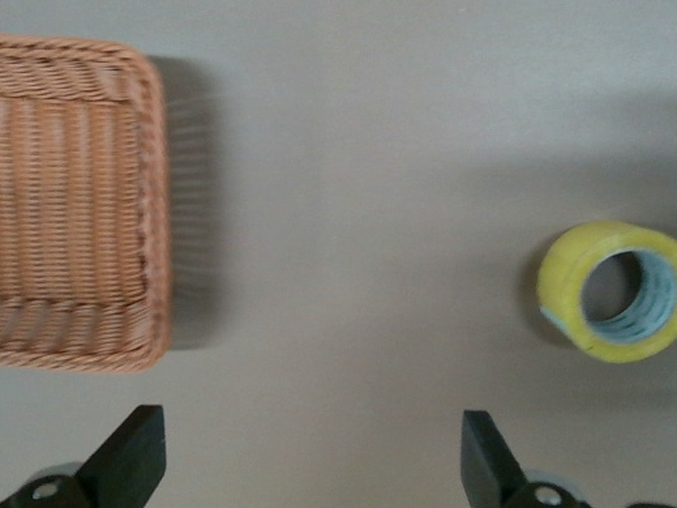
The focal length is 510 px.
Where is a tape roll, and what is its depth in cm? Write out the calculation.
Location: (661, 308)
Endpoints: (586, 351), (647, 229)
Size in pixels = √((647 - 586)² + (351 - 229)²) = 136 px
Real size ≈ 10.7 cm
Depth = focal length × real size / size in pixels = 510 × 10.7 / 136 = 40.1 cm
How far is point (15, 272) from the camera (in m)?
0.436
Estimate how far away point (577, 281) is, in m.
0.393
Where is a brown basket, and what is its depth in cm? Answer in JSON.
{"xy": [47, 272], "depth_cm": 43.5}
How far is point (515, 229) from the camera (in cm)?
43.3
